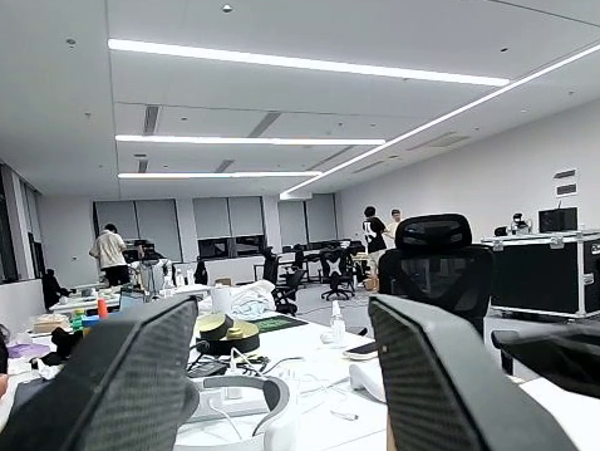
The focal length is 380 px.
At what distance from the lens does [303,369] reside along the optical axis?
88.6 cm

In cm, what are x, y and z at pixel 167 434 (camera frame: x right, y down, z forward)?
(-2.9, 4.5, 7.6)

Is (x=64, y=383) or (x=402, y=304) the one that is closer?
(x=64, y=383)

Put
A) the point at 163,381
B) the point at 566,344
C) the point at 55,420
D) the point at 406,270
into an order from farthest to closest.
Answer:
the point at 406,270
the point at 566,344
the point at 163,381
the point at 55,420

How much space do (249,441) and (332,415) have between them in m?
0.21

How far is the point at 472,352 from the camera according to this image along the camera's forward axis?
6.6cm

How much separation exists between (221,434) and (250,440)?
144 mm

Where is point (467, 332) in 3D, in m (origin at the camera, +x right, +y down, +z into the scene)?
(0.031, 0.020, 0.071)

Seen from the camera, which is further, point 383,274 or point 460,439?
point 383,274

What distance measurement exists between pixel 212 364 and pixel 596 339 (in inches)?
36.65

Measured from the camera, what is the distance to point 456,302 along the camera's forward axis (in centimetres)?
165.0

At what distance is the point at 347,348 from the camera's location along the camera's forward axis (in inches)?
40.64

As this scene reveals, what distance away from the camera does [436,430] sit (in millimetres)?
61

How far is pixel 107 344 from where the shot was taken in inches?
2.58

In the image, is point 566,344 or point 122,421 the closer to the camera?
point 122,421

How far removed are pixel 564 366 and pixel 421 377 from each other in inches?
5.55

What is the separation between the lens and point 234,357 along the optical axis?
1.04 metres

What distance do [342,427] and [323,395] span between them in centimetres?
14.5

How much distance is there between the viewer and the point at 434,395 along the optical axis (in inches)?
2.46

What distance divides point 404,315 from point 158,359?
5.2cm

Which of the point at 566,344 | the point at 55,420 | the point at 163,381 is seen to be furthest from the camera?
the point at 566,344

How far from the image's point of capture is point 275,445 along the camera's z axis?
47.3 cm

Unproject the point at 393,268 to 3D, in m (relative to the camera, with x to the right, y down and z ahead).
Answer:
(0.445, 0.208, 1.827)
